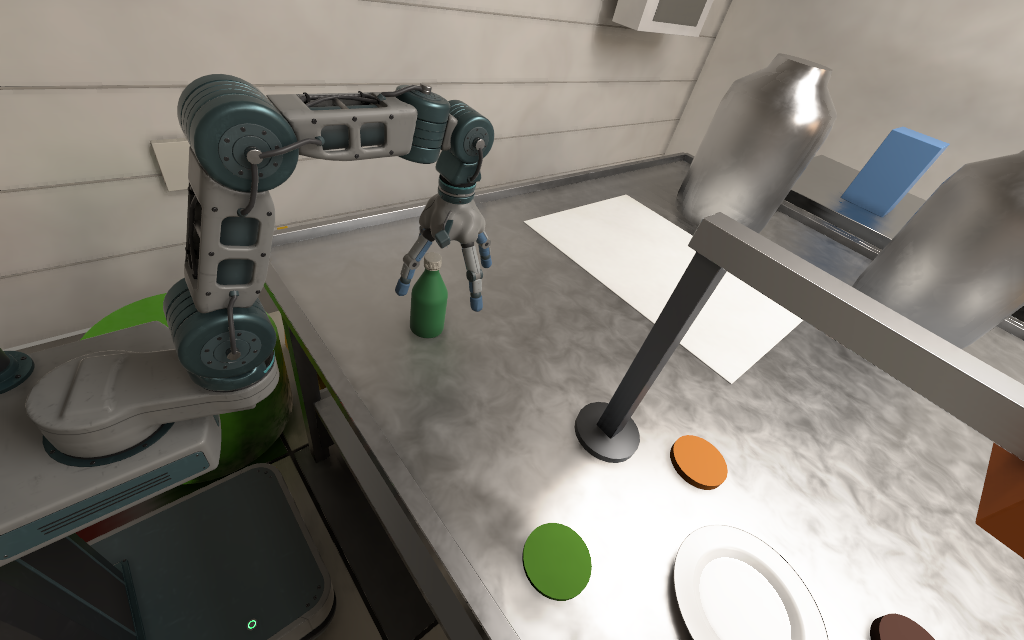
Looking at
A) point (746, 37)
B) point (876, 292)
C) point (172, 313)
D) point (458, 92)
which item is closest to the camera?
point (172, 313)

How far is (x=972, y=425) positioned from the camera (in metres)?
0.39

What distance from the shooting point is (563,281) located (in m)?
1.12

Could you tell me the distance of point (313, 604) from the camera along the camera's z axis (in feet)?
3.39

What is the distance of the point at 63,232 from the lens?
1.52 metres

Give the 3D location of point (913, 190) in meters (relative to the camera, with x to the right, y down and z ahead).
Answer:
(2.508, -0.809, 2.705)

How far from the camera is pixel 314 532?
137.2cm

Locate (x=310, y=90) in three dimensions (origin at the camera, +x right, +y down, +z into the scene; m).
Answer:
(-0.809, -0.922, 1.739)

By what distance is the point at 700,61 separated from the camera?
10.983 ft

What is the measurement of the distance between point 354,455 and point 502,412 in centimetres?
65.0

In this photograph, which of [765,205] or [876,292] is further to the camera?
[765,205]

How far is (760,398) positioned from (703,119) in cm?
327.6

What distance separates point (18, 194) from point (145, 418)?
1.44 meters

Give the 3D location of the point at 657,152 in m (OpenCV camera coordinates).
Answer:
(1.271, -1.464, 3.784)

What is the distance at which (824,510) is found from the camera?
0.77 metres

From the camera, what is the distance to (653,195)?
1.66m

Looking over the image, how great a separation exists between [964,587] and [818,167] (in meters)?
2.11

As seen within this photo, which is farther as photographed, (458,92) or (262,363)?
(458,92)

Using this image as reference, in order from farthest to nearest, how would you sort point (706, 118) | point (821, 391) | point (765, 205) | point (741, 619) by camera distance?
point (706, 118)
point (765, 205)
point (821, 391)
point (741, 619)

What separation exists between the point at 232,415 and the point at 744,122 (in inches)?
69.80

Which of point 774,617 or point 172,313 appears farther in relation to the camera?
point 774,617

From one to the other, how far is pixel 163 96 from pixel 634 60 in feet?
8.56

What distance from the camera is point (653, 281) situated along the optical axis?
120.4 cm
